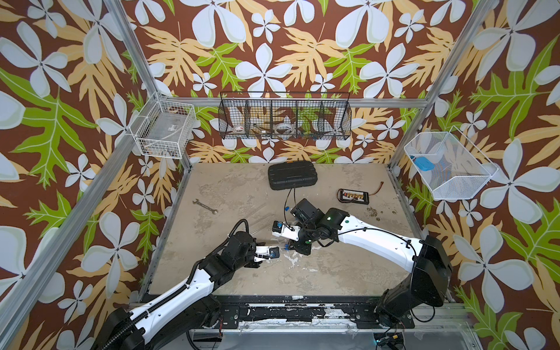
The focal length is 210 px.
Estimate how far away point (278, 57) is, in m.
0.822
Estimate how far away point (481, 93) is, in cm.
71.7
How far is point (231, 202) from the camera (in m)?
1.070
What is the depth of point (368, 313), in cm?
75.8
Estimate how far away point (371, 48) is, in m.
0.799
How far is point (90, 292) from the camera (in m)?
0.615
